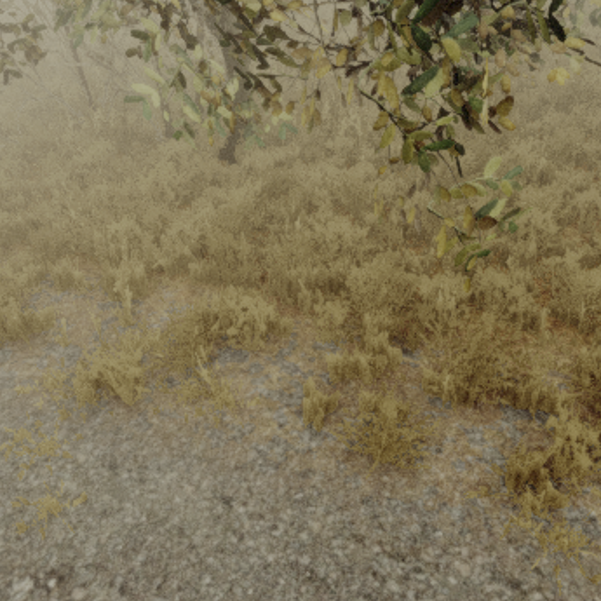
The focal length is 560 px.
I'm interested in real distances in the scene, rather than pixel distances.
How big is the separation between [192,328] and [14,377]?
74.2 inches

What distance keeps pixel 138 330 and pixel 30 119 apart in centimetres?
714

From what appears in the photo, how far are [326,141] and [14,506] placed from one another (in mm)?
6657

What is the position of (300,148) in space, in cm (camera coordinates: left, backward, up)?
(4, -872, 227)

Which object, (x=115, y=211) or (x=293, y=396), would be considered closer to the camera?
(x=293, y=396)

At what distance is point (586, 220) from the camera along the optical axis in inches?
273

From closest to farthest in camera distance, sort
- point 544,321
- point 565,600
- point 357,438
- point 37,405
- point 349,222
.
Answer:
1. point 565,600
2. point 357,438
3. point 37,405
4. point 544,321
5. point 349,222

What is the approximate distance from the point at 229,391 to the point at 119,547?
163cm

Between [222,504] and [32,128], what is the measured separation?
26.7 feet

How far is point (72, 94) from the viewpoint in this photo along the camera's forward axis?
1058 cm

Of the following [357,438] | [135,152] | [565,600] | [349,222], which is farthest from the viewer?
[135,152]

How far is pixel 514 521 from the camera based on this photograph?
12.7 ft

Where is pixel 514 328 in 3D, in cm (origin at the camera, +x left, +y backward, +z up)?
(-210, -570, -30)

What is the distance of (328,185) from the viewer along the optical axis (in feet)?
24.8

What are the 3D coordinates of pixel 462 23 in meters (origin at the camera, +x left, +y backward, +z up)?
(-0.77, -2.90, 1.33)

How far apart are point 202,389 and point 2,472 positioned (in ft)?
5.81

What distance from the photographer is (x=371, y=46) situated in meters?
2.82

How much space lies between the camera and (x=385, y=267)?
5274 mm

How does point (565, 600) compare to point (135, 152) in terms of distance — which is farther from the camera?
point (135, 152)

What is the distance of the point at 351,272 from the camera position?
6.18 meters

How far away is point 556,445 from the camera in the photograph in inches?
148

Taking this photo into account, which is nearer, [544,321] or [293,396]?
[293,396]

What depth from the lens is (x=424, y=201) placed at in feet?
23.8
